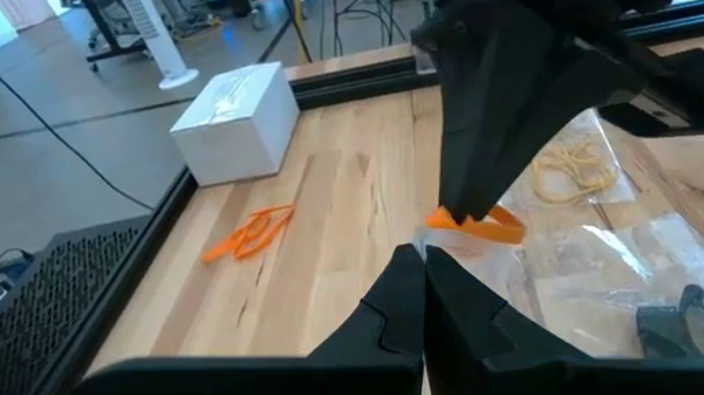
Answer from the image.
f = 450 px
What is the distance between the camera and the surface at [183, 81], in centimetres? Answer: About 317.7 cm
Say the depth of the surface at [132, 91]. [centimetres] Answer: About 332.6 cm
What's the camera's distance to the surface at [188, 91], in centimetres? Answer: About 300.7 cm
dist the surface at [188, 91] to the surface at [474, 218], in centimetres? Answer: About 314.3 cm
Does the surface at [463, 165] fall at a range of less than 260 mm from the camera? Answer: Yes
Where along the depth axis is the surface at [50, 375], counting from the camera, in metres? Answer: About 0.361 m
